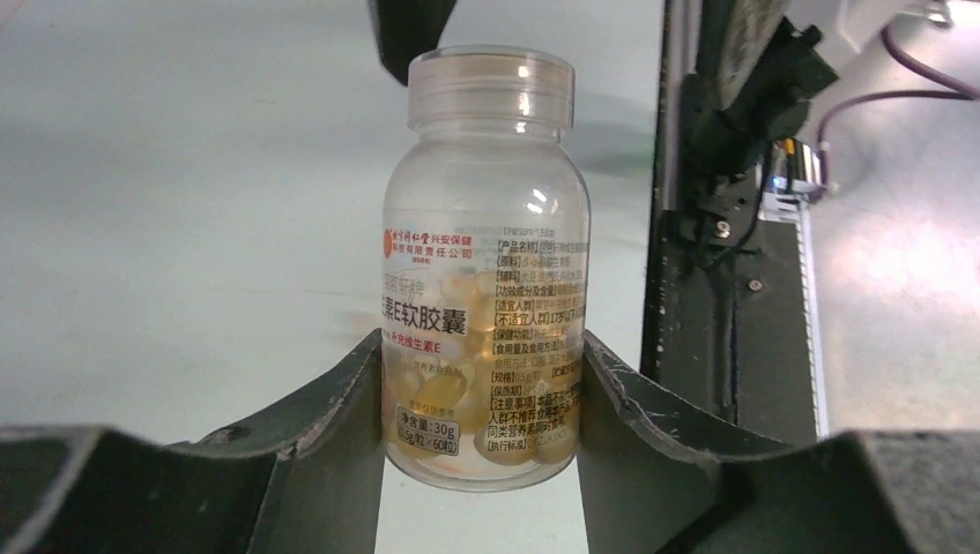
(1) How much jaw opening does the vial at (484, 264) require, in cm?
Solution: 4.6
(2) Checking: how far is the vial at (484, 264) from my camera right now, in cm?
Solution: 10.1
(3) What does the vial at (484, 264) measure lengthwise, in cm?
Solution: 9.3
